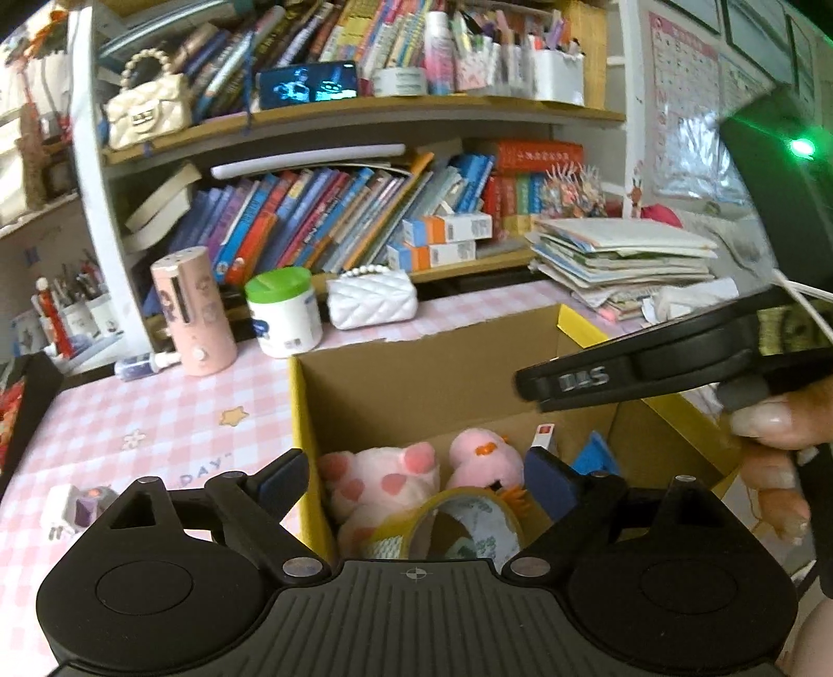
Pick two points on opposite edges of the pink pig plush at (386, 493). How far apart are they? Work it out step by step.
Actual size ≈ 7.3 cm
Endpoints: (330, 508), (439, 480)
Size in the image = √((439 − 330)² + (508 − 480)²) = 113 px
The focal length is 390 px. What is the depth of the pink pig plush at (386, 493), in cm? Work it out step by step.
Distance = focal length × actual size / size in the image = 390 × 7.3 / 113 = 25.2 cm
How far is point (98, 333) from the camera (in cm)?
58.9
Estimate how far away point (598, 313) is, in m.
0.566
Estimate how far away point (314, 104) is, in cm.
45.0
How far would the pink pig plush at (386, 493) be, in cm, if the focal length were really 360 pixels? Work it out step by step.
Distance = focal length × actual size / size in the image = 360 × 7.3 / 113 = 23.3 cm
